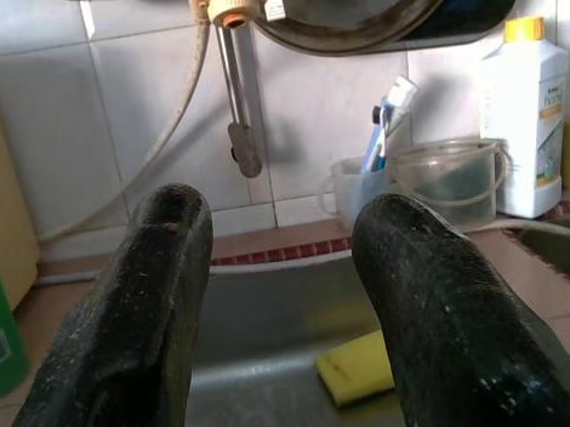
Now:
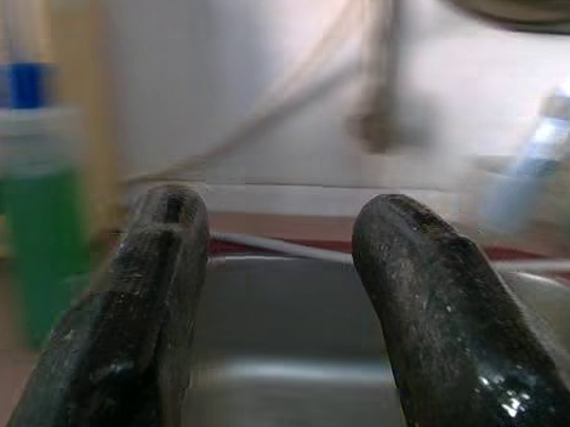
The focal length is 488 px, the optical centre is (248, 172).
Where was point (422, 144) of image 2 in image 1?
[292, 160]
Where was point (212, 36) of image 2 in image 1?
[95, 102]
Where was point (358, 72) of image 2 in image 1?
[228, 108]
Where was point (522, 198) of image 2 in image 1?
[375, 190]
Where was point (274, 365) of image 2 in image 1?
[203, 375]
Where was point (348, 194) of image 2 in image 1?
[242, 213]
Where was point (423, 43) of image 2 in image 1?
[273, 77]
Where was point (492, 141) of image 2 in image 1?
[350, 146]
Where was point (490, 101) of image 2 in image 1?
[339, 114]
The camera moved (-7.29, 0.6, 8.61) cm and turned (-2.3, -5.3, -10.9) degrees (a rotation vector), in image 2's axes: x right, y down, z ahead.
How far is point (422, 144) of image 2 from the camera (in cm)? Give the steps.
Match in image 1: (292, 160)
Lens distortion: small
Corrected for the turn = (292, 160) rotated by (2.3, 5.3, 10.9) degrees = (341, 153)
Disparity in x = 341 - 422 = -81 px
Pixels from centre = 341 - 248 = 93 px
Depth = (focal length * move right - pixels from centre * move ahead) / disparity = (488 * (-7.29) - 93 * 8.61) / (-81) = (-3557.52 - 800.73) / (-81) = -4358.25 / (-81) = 53.8 cm
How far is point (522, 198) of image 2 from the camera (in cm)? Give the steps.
Match in image 1: (375, 190)
Lens distortion: small
Corrected for the turn = (375, 190) rotated by (2.3, 5.3, 10.9) degrees = (420, 199)
Disparity in x = 420 - 522 = -102 px
Pixels from centre = 420 - 248 = 172 px
Depth = (focal length * move right - pixels from centre * move ahead) / disparity = (488 * (-7.29) - 172 * 8.61) / (-102) = (-3557.52 - 1480.92) / (-102) = -5038.44 / (-102) = 49.4 cm
